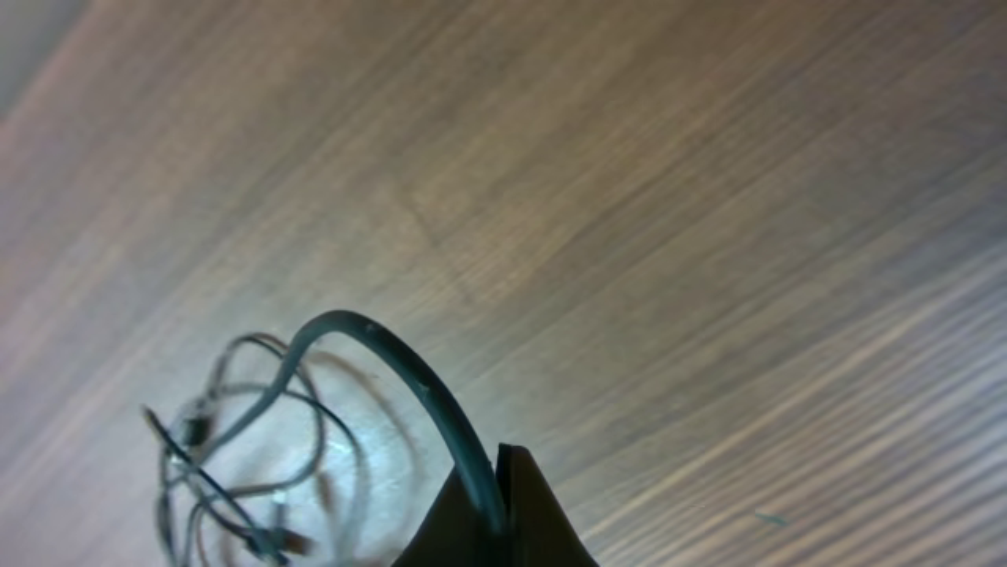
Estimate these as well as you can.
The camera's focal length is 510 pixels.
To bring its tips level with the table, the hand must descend 16.8 cm.
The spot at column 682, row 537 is 0.0 cm above the table.
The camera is 25.9 cm above the table.
